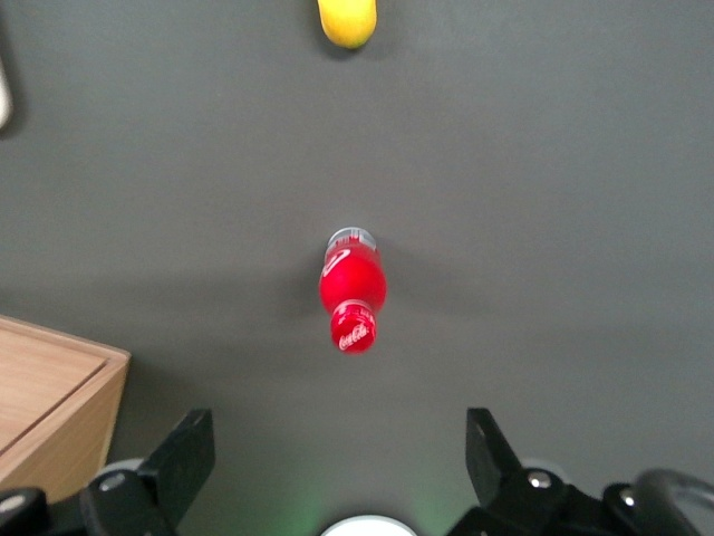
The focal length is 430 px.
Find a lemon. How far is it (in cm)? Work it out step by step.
Pixel: (348, 20)
Edges: (321, 25), (376, 25)
Apparent size = 376 - 321 = 55 px
Real size: about 4.4 cm
Depth = focal length * real size / apparent size = 430 * 4.4 / 55 = 34.4 cm
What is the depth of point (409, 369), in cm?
46.6
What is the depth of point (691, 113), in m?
0.408
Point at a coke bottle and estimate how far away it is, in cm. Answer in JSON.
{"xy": [353, 289], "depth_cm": 29.1}
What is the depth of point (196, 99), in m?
0.382
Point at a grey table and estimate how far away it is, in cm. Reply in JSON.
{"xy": [558, 168], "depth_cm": 41.6}
